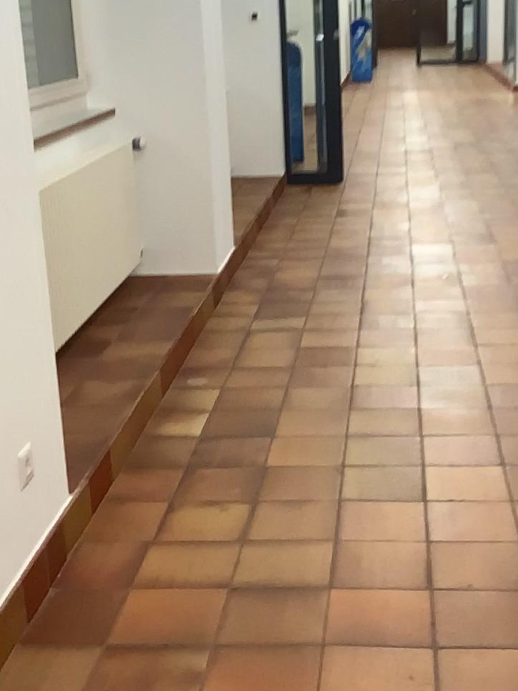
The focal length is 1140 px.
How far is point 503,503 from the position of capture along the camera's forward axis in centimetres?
320

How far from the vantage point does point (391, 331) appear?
476 centimetres

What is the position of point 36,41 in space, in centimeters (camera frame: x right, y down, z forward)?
(-96, -131, 491)

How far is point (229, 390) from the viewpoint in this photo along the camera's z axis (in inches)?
165

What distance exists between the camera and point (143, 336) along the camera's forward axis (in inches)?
181

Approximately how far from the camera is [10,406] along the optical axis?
8.97ft

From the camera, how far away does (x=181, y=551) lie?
3.04m

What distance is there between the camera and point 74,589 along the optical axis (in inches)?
113

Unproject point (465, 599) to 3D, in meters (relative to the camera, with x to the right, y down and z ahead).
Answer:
(0.50, 0.61, 2.72)

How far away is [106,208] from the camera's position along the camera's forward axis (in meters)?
4.75

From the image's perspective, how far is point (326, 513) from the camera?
10.5 ft
